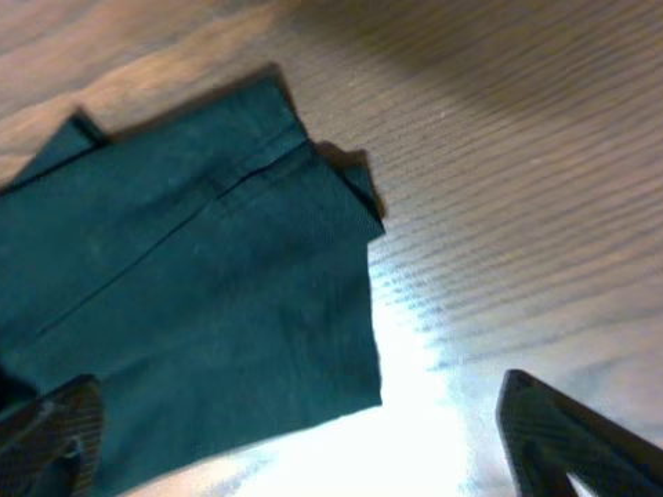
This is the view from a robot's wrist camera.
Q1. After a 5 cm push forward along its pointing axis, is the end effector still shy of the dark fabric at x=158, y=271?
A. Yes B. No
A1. A.

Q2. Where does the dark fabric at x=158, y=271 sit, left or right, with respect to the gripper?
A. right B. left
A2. B.

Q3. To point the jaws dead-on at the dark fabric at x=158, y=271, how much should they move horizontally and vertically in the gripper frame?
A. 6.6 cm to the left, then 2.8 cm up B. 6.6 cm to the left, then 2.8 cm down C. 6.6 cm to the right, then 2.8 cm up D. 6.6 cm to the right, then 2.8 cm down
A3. B.

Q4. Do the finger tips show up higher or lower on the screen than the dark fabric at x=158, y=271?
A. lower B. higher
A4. A.

